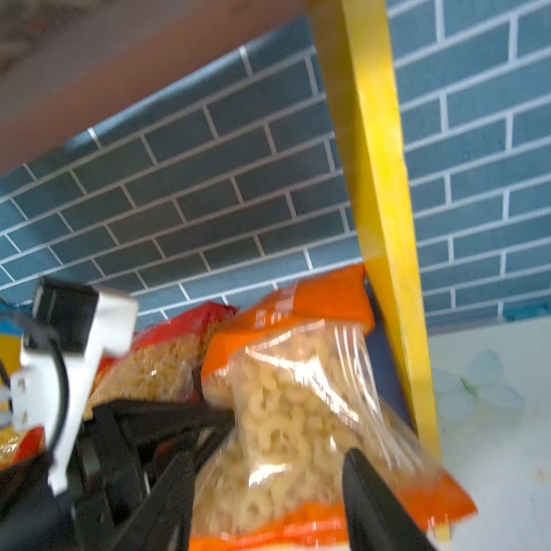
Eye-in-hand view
Which way should the end effector shift to line up with the orange macaroni bag @ 288,366, left or right? Reply in plain English. Answer: The answer is right.
Project the fingertip-to-orange macaroni bag @ 288,366 vector onto the approach axis: how long is it (mm)? No need to be exact. Reply in plain English. Answer: The orange macaroni bag @ 288,366: 118 mm.
